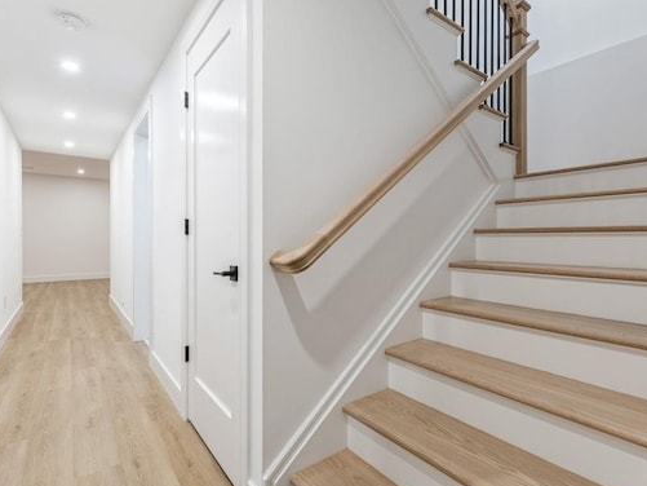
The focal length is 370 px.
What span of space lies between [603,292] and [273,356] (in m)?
1.26

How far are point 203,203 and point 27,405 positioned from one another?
177 centimetres

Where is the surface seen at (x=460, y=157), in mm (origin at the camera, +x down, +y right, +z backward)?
(-473, 757, -2065)

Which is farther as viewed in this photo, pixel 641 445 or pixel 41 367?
pixel 41 367

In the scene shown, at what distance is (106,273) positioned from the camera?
872 cm

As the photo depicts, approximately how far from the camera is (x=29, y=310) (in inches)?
199

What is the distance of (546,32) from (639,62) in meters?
0.85

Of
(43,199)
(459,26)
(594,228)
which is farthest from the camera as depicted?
(43,199)

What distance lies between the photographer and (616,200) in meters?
1.81

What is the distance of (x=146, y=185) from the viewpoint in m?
3.73

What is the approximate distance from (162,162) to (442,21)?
79.4 inches

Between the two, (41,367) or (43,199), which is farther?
(43,199)

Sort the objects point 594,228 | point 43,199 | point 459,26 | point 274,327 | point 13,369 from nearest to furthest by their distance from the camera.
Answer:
1. point 274,327
2. point 594,228
3. point 459,26
4. point 13,369
5. point 43,199

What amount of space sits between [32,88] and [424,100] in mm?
3323

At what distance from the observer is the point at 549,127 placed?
135 inches

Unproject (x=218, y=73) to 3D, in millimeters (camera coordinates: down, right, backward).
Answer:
(-772, -477, -1711)

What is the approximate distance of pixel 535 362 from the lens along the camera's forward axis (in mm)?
1347

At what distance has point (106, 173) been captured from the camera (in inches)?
316

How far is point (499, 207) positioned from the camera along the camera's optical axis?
226cm

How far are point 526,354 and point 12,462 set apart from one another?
2.32 metres

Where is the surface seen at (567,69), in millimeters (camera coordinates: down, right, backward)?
(-1534, 2162, -3329)

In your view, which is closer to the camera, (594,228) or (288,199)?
(288,199)

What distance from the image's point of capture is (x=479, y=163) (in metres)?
2.20
